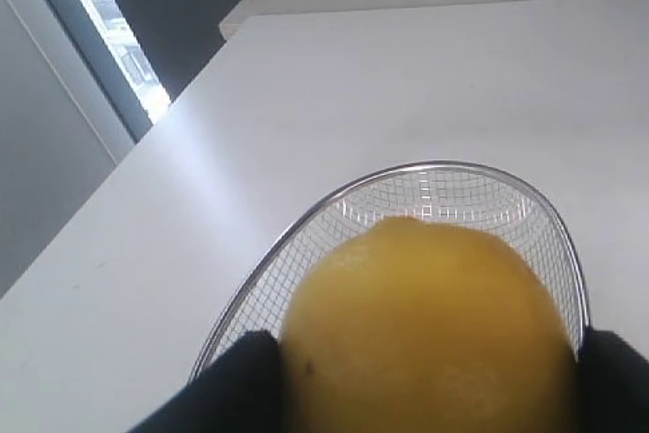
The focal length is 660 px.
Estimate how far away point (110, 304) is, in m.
0.514
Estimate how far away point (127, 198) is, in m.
0.622
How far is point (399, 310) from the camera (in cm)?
10.4
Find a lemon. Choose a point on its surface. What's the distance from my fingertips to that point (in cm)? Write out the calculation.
Where the fingertips would meet: at (429, 376), depth ≈ 12.0 cm
Lemon: at (430, 412), depth ≈ 9.9 cm
Forward = object depth − fingertip depth = 9.9 − 12.0 = -2.1 cm
Right of the fingertips ≈ 0.0 cm
Down from the fingertips ≈ 0.0 cm
Distance = √(forward² + right² + down²) = √((-2.1)² + 0.0² + 0.0²) = 2.1 cm
